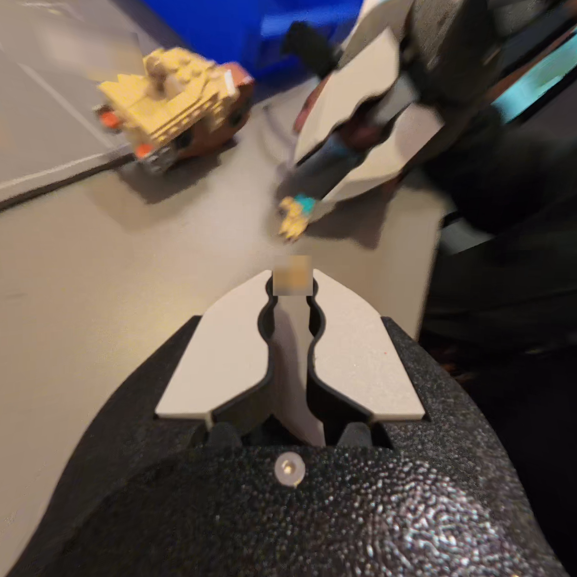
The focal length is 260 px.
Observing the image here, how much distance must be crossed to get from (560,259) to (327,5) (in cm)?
37.4

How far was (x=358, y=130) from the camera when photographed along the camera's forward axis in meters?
0.221

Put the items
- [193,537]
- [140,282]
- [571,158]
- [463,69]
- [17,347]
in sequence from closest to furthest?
[193,537] < [17,347] < [140,282] < [463,69] < [571,158]

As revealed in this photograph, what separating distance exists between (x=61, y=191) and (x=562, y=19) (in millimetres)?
955

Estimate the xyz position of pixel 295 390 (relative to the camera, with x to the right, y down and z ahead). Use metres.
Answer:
(0.005, 0.063, 0.156)

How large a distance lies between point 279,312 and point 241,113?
0.148 metres

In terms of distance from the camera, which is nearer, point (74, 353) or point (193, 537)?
point (193, 537)

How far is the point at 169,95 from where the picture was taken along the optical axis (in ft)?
0.449

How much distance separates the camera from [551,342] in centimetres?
19.0

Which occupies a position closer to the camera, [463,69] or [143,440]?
[143,440]

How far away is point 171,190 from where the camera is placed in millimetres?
173

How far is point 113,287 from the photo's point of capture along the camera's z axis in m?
0.137

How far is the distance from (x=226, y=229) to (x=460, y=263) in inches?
10.50

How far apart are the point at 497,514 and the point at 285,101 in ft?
1.064

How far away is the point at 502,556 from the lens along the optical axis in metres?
0.038

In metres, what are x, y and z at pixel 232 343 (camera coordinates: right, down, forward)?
(-0.018, 0.018, 0.082)

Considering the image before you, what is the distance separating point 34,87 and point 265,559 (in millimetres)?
247

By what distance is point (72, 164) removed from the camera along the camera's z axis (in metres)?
0.149

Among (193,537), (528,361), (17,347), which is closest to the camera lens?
(193,537)

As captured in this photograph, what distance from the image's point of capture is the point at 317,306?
9.8cm

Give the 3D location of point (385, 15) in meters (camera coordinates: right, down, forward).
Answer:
(0.060, -0.168, 0.161)

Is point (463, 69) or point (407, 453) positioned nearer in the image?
point (407, 453)

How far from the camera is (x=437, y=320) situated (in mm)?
261
